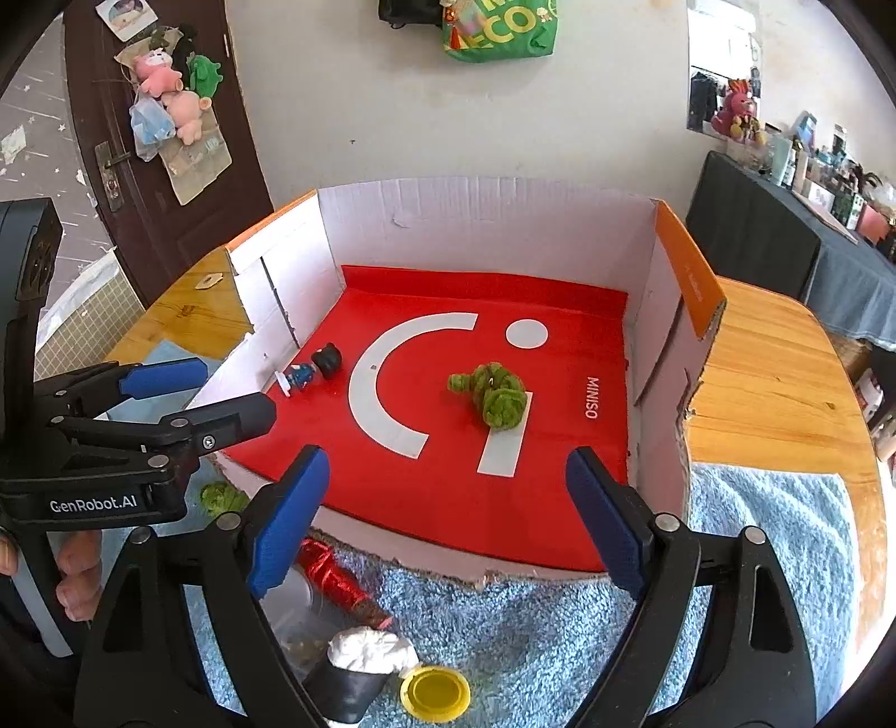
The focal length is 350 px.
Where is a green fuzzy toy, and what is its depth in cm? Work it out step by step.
Position in the image: (499, 392)
Opposite edges: (472, 373), (522, 419)
Apparent size = √((522 − 472)² + (419 − 373)²) = 68 px
Real size ≈ 4.0 cm
Depth = focal length × real size / apparent size = 350 × 4.0 / 68 = 20.6 cm
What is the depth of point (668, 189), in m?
0.933
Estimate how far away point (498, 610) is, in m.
0.132
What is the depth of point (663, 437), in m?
0.149
